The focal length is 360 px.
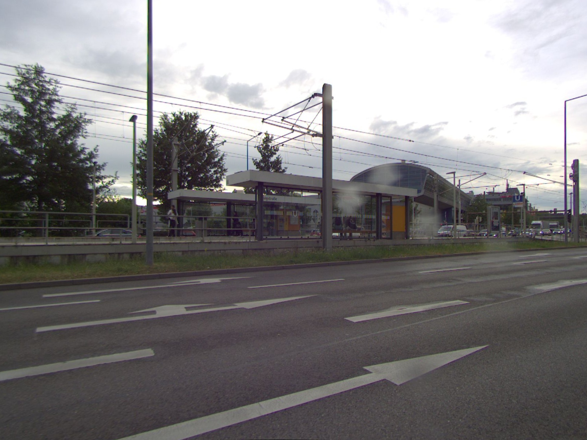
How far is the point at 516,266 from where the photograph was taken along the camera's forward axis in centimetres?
1295

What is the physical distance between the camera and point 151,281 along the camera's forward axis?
28.2ft

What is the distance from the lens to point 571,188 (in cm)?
3348

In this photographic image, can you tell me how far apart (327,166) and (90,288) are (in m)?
10.4

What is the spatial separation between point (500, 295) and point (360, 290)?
9.36 feet

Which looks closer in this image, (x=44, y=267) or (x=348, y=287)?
(x=348, y=287)

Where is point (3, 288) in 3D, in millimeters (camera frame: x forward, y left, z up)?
(7440, 6126, -1387)

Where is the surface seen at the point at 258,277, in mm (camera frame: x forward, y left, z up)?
(9415, 922, -1453)

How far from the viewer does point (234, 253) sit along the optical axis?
13305 millimetres

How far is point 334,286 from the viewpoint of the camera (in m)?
8.32

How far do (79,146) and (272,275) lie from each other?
25189mm

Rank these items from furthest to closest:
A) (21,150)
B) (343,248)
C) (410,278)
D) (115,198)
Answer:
(115,198) → (21,150) → (343,248) → (410,278)

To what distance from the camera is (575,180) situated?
3365 centimetres

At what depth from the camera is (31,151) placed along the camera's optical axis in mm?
28572

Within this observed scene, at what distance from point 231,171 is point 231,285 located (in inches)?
303

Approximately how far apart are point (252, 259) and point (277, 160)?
105 ft

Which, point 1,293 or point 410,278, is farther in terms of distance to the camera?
point 410,278

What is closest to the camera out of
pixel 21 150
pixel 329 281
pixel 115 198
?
pixel 329 281

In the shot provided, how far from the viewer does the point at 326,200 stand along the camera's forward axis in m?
15.5

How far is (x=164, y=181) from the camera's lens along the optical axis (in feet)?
113

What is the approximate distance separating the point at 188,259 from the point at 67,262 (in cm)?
338

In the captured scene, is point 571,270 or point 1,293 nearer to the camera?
point 1,293

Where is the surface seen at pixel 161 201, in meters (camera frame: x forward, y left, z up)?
(38.38, 14.12, 1.95)
